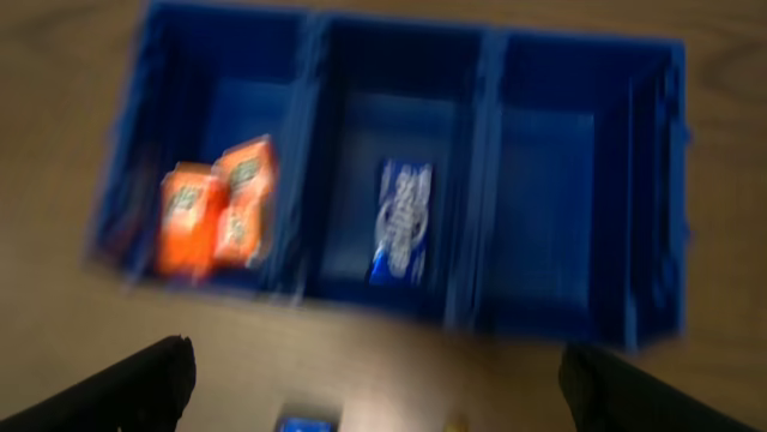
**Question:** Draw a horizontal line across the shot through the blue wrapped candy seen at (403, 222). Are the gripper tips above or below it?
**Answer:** below

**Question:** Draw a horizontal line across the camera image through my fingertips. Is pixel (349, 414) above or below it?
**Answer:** below

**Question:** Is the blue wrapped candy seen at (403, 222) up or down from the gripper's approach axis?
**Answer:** down

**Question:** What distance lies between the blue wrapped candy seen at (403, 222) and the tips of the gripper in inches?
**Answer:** 5.9 inches

